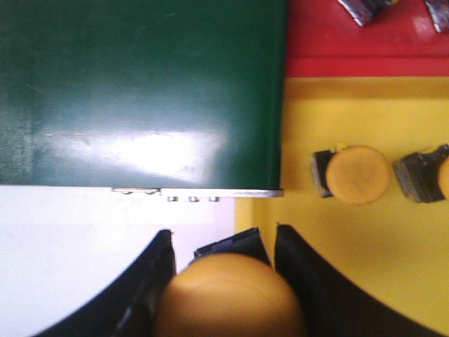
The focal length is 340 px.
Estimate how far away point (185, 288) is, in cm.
8.5
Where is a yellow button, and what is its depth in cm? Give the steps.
Location: (359, 170)
Opposite edges: (358, 145), (358, 203)
Span in pixels = 203 - 145 = 58 px
Physical span: about 3.6 cm
Distance = focal length * physical span / span in pixels = 340 * 3.6 / 58 = 21.1 cm
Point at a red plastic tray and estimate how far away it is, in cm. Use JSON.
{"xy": [400, 43], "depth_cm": 28.0}
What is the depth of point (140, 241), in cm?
30.0
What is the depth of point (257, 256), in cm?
12.8
